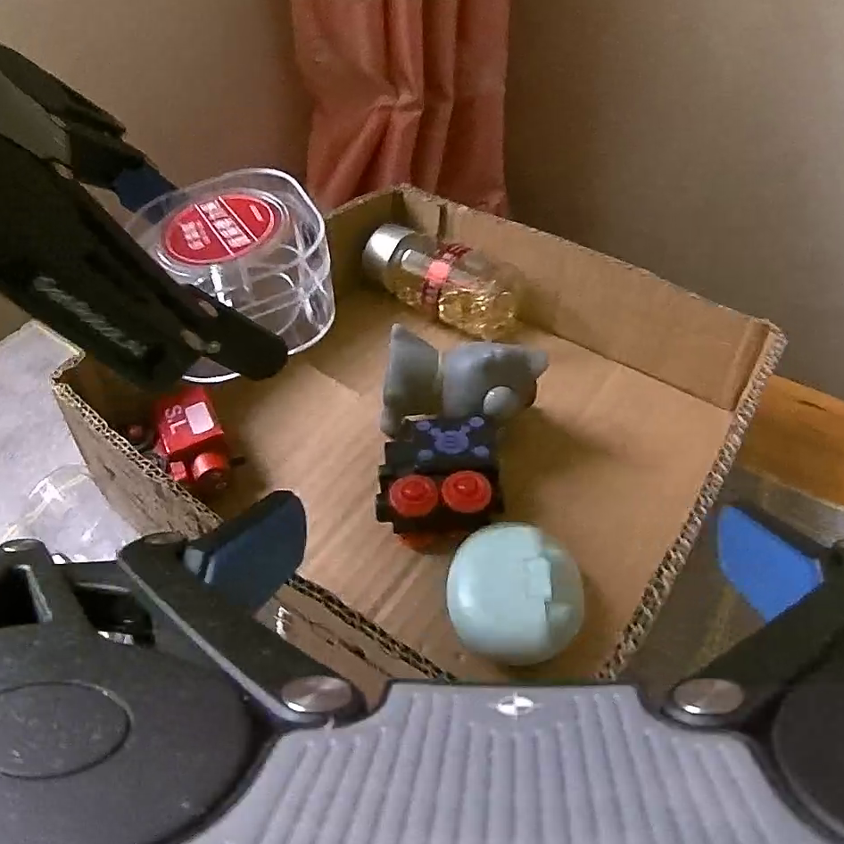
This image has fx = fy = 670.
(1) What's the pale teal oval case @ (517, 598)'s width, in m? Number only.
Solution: 0.052
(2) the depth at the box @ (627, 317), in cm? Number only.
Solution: 37.0
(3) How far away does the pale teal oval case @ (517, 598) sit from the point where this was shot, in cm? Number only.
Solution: 22.9
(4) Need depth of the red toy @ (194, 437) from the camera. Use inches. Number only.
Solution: 10.6
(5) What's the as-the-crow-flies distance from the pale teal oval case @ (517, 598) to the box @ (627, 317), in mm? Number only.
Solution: 188
